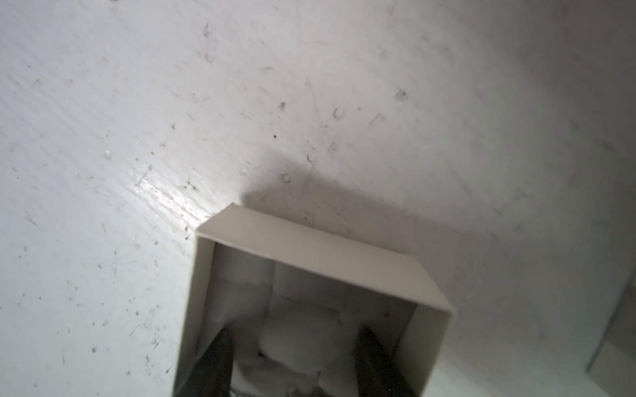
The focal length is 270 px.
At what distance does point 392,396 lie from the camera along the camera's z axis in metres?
0.070

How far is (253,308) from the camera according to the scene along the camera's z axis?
95mm

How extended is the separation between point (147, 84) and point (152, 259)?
65mm

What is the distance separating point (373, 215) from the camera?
102mm

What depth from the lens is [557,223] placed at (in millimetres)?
101

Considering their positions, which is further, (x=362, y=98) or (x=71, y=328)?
(x=71, y=328)

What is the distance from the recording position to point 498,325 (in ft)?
0.360

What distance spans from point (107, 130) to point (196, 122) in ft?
0.119

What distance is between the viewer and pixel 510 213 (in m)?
0.100

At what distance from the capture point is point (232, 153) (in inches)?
3.84

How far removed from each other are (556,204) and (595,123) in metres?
0.026

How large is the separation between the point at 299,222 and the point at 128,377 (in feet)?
0.356

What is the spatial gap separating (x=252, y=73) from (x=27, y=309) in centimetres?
14.6

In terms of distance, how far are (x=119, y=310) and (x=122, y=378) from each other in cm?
3.3

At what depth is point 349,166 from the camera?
9.8 cm

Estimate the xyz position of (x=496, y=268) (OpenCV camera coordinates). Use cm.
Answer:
(6.4, 2.3, 10.5)

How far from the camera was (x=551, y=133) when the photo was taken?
0.094 m

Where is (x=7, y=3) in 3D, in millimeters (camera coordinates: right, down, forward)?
(-115, -68, 88)

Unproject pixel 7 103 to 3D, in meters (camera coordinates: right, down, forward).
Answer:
(-0.124, -0.035, 0.095)

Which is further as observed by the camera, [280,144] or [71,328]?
[71,328]

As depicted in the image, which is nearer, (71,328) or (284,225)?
(284,225)
